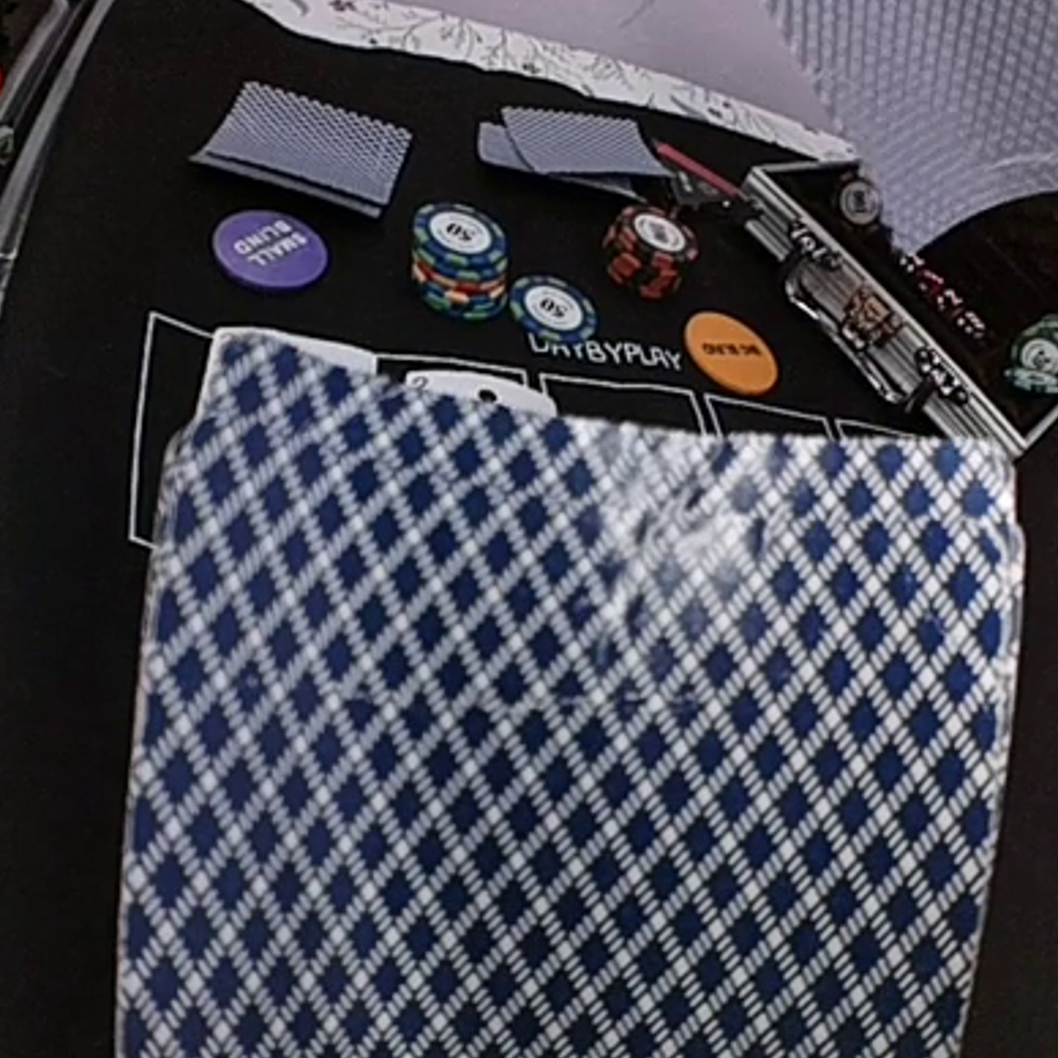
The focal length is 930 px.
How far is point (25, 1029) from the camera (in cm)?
17.8
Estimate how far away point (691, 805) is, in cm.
5.8
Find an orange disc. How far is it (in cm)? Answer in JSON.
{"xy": [729, 350], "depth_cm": 41.4}
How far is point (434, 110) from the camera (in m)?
0.438
